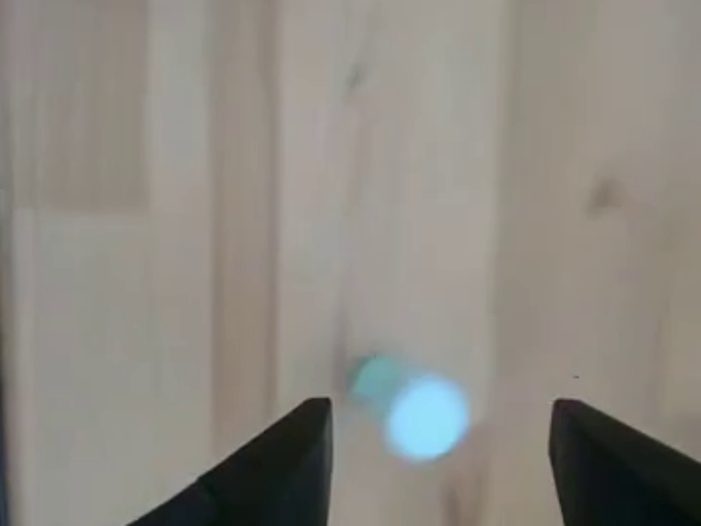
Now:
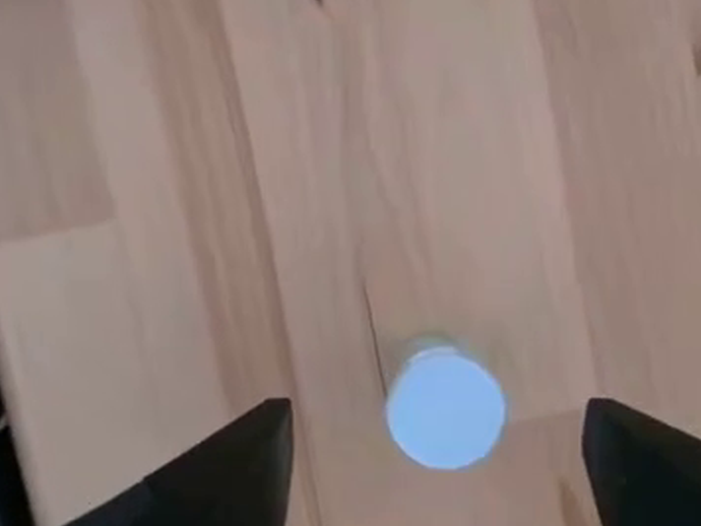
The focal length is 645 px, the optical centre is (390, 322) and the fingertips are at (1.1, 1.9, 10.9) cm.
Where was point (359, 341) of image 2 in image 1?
[330, 349]
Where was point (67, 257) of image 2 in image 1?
[98, 236]
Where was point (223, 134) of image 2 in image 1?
[258, 167]
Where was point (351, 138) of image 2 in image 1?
[356, 195]
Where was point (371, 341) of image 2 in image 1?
[339, 350]
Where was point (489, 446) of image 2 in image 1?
[454, 450]
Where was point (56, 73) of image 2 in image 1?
[123, 72]
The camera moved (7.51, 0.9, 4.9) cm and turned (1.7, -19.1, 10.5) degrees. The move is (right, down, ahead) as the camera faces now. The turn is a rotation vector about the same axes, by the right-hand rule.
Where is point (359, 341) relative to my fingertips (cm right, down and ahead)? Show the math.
In image 1: (330, 349)
Lens distortion: small
Without the rotation = (330, 349) rotated by (-1.7, 19.1, -10.5) degrees = (555, 360)
Disparity in x = 555 - 359 = 196 px
Pixels from centre = 555 - 390 = 165 px
Depth = (focal length · move right - pixels from centre · move ahead) / disparity = (645 · 7.51 - 165 · 4.9) / 196 = (4843.95 - 808.5) / 196 = 4035.45 / 196 = 20.6 cm
Right of the camera = (x - centre x) · depth / focal length = (359 - 390) · 20.6 / 645 = -1.0 cm
Down from the camera = (y - centre y) · depth / focal length = (341 - 322) · 20.6 / 645 = 0.6 cm
Offset = (right, down, depth) - fingertips = (-1.0, 0.6, 20.6) - (1.1, 1.9, 10.9) = (-2.1, -1.3, 9.7) cm
Between the fingers? no
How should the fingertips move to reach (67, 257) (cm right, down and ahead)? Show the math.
In image 1: (98, 236)
Lens distortion: small
Without the rotation = (98, 236) rotated by (-1.7, 19.1, -10.5) degrees = (322, 293)
Disparity in x = 322 - 67 = 255 px
Pixels from centre = 322 - 390 = -68 px
Depth = (focal length · move right - pixels from centre · move ahead) / disparity = (645 · 7.51 - (-68) · 4.9) / 255 = (4843.95 - (-333.2)) / 255 = 5177.15 / 255 = 20.3 cm
Right of the camera = (x - centre x) · depth / focal length = (67 - 390) · 20.3 / 645 = -10.2 cm
Down from the camera = (y - centre y) · depth / focal length = (257 - 322) · 20.3 / 645 = -2.0 cm
Offset = (right, down, depth) - fingertips = (-10.2, -2.0, 20.3) - (1.1, 1.9, 10.9) = (-11.3, -3.9, 9.4) cm
Between the fingers? no
